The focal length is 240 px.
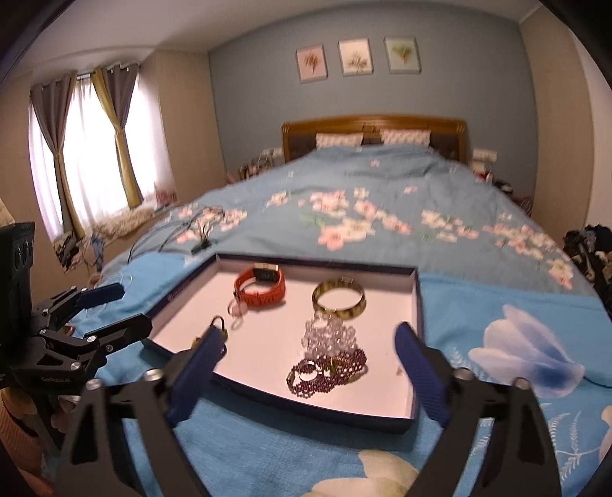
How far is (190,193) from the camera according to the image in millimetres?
2333

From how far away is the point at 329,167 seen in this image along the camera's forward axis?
4.585 ft

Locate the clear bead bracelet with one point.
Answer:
(330,332)

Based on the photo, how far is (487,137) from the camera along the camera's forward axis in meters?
1.434

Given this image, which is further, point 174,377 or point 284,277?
point 284,277

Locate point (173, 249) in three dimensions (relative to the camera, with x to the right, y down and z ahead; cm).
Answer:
(-46.3, -5.5, 72.2)

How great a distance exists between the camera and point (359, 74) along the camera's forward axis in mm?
1620

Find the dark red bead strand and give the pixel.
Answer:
[325, 376]

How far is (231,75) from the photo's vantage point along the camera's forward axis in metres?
2.014

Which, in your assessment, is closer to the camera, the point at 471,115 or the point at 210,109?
the point at 471,115

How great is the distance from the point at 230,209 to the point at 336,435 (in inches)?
41.16

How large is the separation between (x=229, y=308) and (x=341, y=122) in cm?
216.8

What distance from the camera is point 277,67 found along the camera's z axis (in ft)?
5.992

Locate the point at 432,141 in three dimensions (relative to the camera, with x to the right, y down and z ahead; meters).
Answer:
(1.065, -1.052, 1.592)

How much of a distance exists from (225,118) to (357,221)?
2.700m

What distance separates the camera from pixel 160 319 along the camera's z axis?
0.838 feet

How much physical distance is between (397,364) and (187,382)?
0.584ft

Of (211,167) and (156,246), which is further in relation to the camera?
(211,167)

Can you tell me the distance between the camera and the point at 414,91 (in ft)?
4.994
